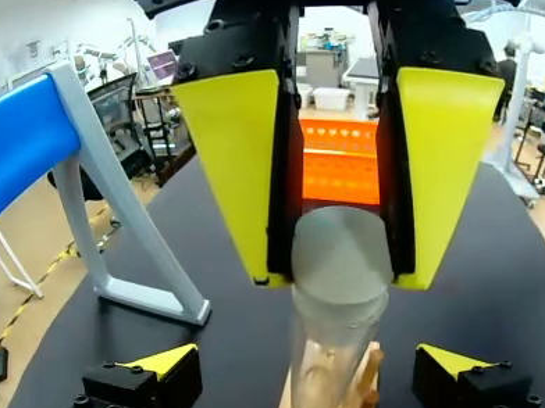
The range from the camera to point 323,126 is 21 in.
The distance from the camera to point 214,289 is 13 in.
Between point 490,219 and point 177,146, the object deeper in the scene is point 177,146.
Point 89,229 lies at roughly 11 in from the camera.
